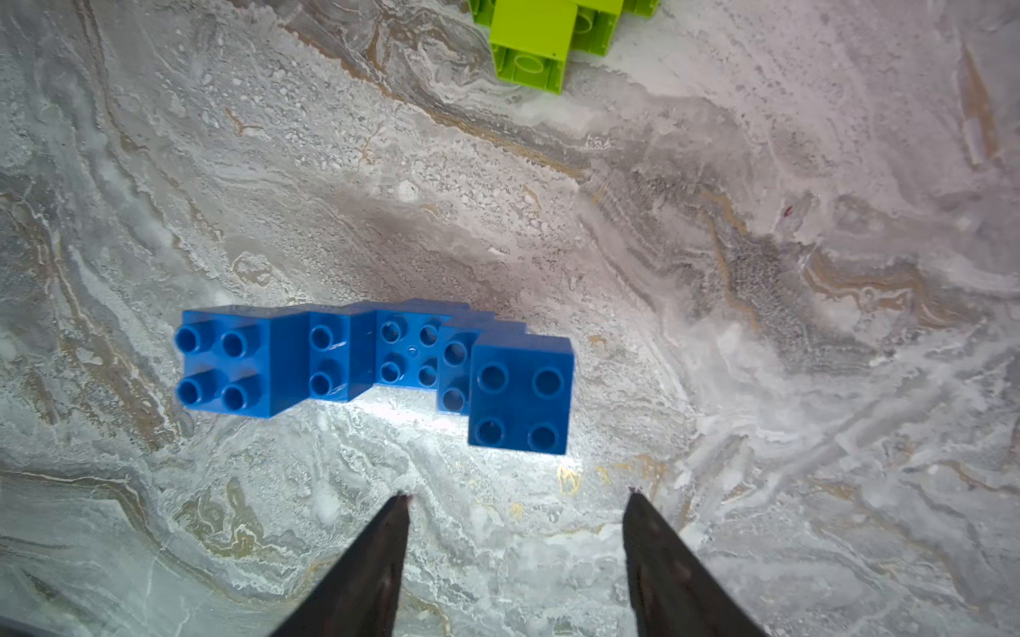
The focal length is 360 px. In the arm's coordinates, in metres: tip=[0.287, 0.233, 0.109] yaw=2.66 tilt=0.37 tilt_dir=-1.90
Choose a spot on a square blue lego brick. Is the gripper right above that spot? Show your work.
Square blue lego brick: at (522, 366)
Spot straight below the gripper: (523, 392)
Offset right in the picture: about 0.001 m
Offset up in the picture: about 0.034 m
Picture right, in the arm's axes = (cos(yaw), sin(yaw)) = (cos(2.66), sin(2.66)) = (-0.886, 0.463)
Picture up, in the arm's axes = (-sin(yaw), cos(yaw)) = (-0.463, -0.886)
Move = offset right * picture right + offset up * picture up = 0.001 * (-0.886, 0.463) + 0.034 * (-0.463, -0.886) = (-0.017, -0.030) m
Target = tip + move = (0.287, 0.233) + (-0.017, -0.030) = (0.270, 0.203) m
Distance to move = sqrt((-0.017)^2 + (-0.030)^2) = 0.034 m
Lined up (within 0.02 m)? 0.034 >= 0.02, so no
